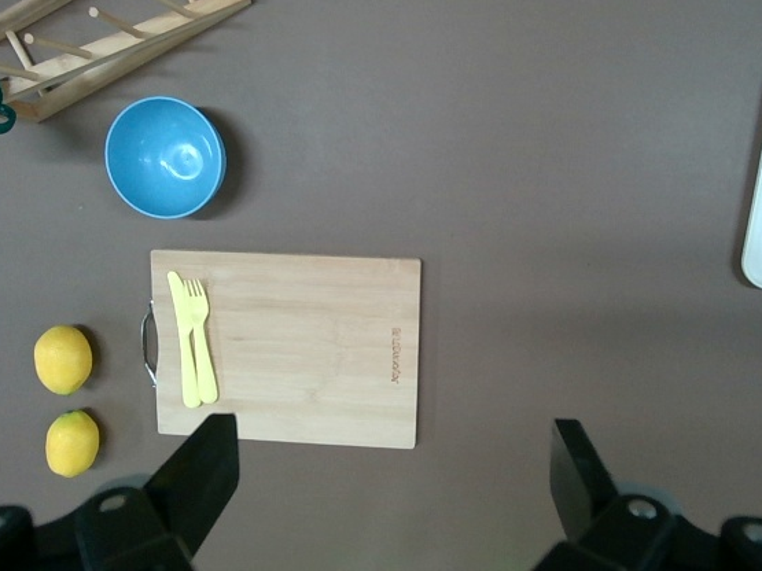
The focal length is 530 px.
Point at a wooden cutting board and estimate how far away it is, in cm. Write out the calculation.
Pixel: (312, 334)
Edge pixels: (159, 344), (418, 354)
Apparent size = sqrt((418 - 159)^2 + (354 - 344)^2) = 259 px
Actual size: about 32.4 cm
Depth = focal length * actual size / apparent size = 530 * 32.4 / 259 = 66.3 cm
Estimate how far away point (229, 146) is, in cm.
63.5
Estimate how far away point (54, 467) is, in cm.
64.6
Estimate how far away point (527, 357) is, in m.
0.65
